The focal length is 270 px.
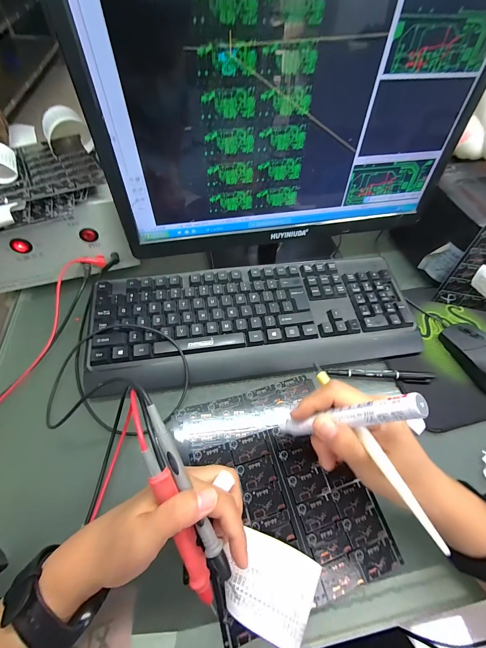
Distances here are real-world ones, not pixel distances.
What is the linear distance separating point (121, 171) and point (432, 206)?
1.423ft

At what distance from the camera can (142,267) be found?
0.449 meters

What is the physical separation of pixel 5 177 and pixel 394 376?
542 millimetres

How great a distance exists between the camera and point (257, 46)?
24.8 cm

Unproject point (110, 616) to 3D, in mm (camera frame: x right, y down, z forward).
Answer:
(-113, 250, 232)

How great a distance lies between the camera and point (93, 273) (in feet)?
1.355

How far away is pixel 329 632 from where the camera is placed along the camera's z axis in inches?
9.24

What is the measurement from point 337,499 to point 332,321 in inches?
8.05

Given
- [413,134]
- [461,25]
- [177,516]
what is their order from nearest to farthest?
1. [177,516]
2. [461,25]
3. [413,134]

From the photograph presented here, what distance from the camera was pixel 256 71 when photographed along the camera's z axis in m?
0.261

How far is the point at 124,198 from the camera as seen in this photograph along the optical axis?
1.043 ft

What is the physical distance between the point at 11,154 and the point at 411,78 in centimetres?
46.8

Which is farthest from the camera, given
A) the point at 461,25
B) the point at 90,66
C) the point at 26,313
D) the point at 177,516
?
the point at 26,313

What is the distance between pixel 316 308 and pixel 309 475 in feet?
0.671

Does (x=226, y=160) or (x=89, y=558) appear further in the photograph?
(x=226, y=160)

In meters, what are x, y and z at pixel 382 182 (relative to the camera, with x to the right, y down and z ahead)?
(0.191, -0.194, 0.374)

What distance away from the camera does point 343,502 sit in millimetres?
266

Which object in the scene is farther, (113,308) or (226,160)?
(113,308)

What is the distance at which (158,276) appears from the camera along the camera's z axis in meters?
0.380

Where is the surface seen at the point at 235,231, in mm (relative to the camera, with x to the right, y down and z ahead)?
(-11, -129, 380)

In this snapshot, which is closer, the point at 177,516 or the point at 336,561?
the point at 177,516

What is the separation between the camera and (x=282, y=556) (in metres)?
0.229
